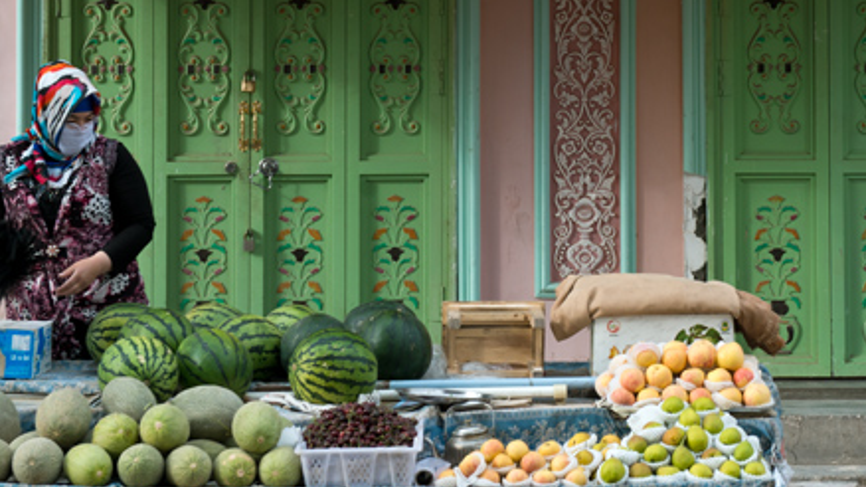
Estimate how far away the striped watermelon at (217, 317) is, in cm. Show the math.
Edges: (184, 317), (244, 312)
Actual span ≈ 20.2 cm
Span in the image = √((244 − 184)² + (317 − 312)²) = 60 px
Focal length ≈ 1540 px
Distance = focal length × actual span ÷ span in the image = 1540 × 20.2 ÷ 60 = 518.5 cm
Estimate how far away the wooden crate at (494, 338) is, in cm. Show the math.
Edges: (442, 336), (545, 336)
Actual span ≈ 36.2 cm
Span in the image = 545 − 442 = 103 px
Distance = focal length × actual span ÷ span in the image = 1540 × 36.2 ÷ 103 = 541.2 cm
